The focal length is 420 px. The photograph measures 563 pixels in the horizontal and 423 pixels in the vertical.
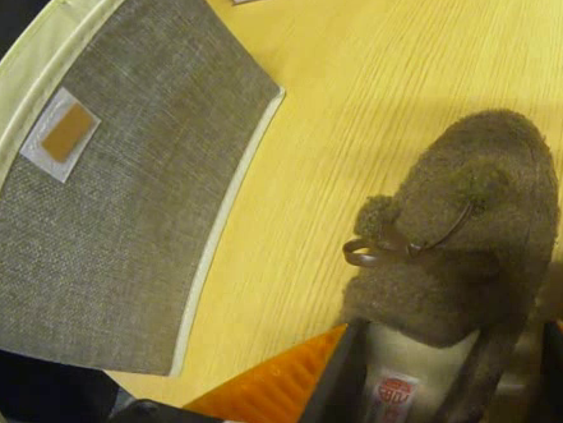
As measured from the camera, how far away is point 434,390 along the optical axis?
0.124 metres

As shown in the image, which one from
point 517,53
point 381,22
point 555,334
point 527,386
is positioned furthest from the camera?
point 381,22

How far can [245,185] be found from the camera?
324mm

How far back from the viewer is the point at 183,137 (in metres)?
0.270

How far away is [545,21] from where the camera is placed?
0.784 feet

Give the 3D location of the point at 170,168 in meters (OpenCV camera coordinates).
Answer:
(-0.074, -0.029, 0.268)

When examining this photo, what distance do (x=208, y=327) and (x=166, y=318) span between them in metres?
0.032

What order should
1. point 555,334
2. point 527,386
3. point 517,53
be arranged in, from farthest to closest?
point 517,53
point 527,386
point 555,334

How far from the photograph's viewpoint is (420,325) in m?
0.133

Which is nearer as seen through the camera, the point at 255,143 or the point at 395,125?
the point at 395,125

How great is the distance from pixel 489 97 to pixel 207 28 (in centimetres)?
19.8

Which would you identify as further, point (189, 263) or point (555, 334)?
point (189, 263)

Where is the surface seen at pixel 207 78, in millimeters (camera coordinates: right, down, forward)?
(-56, -98, 272)

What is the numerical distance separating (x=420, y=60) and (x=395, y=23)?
6.4 centimetres

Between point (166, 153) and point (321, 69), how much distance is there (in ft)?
0.525

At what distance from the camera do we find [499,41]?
0.253 meters

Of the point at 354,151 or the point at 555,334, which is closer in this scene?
the point at 555,334

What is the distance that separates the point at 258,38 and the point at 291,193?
214 mm

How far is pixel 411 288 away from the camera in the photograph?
14.0 cm

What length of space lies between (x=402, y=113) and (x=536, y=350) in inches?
7.67

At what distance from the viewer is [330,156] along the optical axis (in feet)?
0.952

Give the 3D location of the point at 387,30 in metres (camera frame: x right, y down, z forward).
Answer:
(0.080, -0.176, 0.318)

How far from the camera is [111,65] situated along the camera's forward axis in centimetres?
20.6
